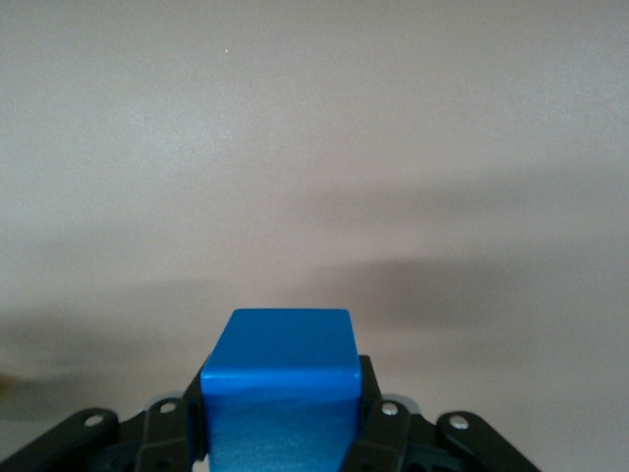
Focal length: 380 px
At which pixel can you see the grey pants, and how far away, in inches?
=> The camera can't see the grey pants from here.
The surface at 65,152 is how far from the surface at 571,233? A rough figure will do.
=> 16 inches
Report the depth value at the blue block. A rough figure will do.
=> 5 inches
